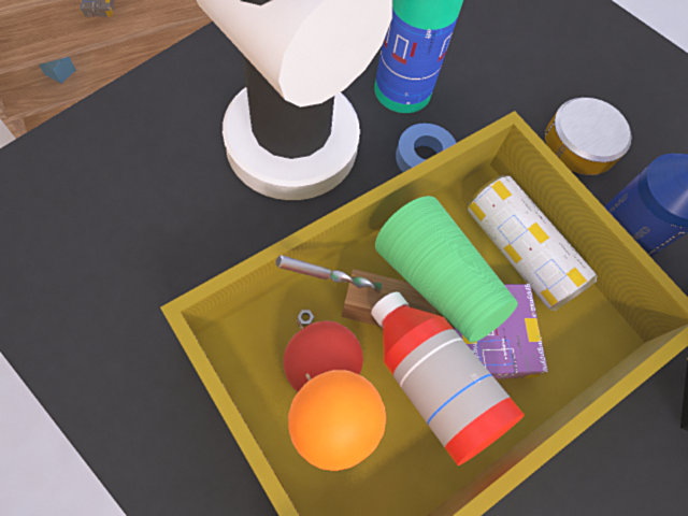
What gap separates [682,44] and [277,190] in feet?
6.878

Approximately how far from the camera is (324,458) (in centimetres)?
37.4

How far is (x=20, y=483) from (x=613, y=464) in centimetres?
130.3

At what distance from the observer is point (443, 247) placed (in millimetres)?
441

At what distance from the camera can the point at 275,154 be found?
0.540m

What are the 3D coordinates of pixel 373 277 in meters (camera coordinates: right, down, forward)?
(0.027, 0.018, 0.489)

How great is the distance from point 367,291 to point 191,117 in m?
0.284

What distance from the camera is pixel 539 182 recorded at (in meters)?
0.543

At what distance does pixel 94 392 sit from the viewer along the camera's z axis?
47.2cm

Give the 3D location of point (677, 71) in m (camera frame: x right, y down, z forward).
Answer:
(0.417, -0.233, 0.681)

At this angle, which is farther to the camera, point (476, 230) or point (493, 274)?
point (476, 230)

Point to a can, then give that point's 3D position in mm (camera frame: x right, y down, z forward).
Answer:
(530, 242), at (174, -15, 507)

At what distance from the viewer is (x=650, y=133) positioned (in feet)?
2.092

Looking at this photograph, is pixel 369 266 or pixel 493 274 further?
pixel 369 266

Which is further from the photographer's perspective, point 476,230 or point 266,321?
point 476,230

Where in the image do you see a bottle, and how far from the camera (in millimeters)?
(443, 378), 398 millimeters

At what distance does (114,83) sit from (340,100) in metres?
0.254

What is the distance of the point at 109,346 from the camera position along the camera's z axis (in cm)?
48.9

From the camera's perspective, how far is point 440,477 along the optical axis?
46.5 centimetres

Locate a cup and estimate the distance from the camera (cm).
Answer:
(445, 268), 43.6 cm
